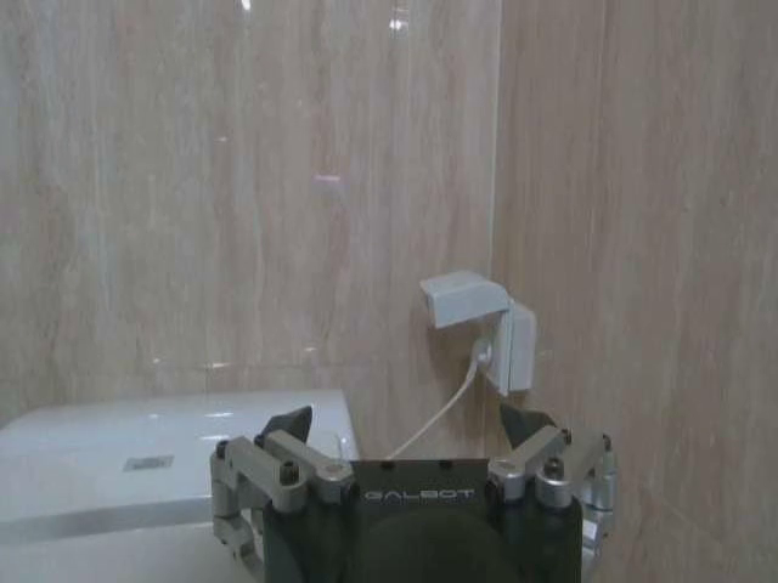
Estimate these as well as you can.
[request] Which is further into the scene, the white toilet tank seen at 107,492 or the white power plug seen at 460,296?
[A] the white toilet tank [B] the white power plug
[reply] [B] the white power plug
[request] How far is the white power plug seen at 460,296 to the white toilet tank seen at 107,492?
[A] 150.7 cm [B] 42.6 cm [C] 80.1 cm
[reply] [B] 42.6 cm
